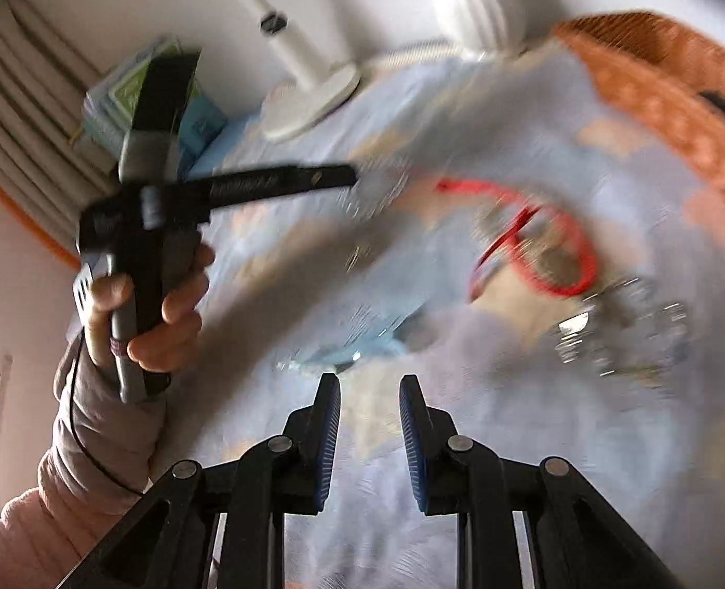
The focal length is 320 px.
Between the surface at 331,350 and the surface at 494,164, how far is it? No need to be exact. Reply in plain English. That's roughly 16 centimetres.
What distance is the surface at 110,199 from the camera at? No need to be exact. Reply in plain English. Approximately 12 centimetres.
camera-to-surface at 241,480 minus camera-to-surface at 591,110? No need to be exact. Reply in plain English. Estimated -11 centimetres.
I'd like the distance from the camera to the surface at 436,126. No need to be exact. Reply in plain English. Approximately 23 centimetres.
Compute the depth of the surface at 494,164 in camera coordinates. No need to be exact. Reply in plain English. Depth: 19 centimetres.
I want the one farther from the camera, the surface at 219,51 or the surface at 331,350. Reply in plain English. The more distant is the surface at 219,51.
